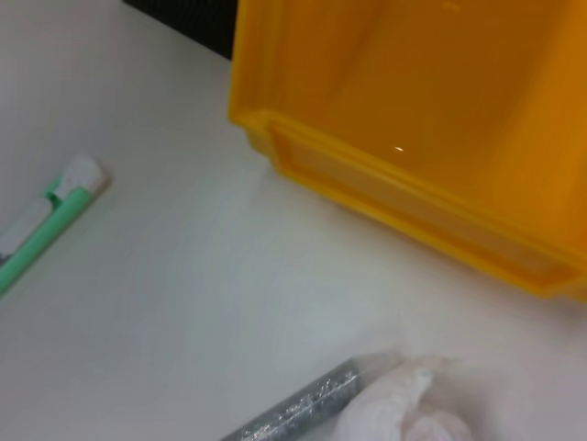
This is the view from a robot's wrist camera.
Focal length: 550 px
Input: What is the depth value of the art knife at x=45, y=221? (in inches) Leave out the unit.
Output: 9.2
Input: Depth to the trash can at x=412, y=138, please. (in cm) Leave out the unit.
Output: 24.6
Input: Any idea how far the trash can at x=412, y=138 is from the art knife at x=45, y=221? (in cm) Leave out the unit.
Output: 16.1
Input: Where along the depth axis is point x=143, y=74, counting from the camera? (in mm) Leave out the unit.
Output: 264
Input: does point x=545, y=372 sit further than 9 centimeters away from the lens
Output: Yes.
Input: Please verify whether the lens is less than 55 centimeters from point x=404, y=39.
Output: Yes.
